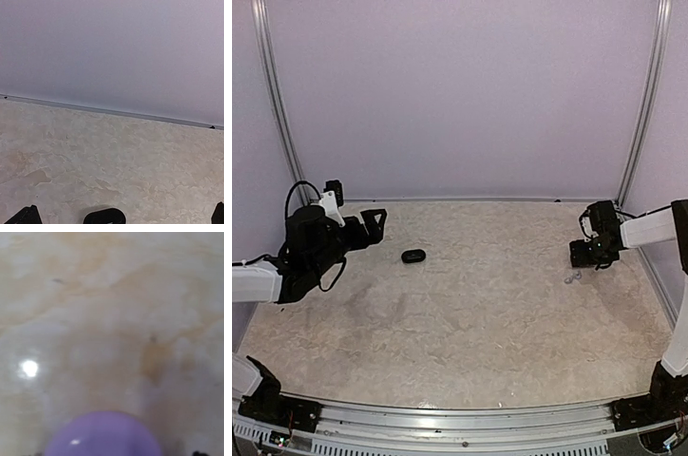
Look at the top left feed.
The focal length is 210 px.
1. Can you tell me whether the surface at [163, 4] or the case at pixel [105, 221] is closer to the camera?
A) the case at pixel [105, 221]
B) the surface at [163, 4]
A
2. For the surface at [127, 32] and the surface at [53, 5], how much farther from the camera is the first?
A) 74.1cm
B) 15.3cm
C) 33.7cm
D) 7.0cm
D
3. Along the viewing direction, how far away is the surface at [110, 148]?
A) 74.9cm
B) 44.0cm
B
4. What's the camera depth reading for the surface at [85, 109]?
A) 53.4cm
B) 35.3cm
A
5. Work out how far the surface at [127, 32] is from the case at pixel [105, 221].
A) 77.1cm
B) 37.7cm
B
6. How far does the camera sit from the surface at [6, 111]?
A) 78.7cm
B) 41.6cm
B
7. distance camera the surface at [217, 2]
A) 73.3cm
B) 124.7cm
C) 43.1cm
C
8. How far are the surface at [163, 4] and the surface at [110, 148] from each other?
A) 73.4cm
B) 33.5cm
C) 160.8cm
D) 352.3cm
B
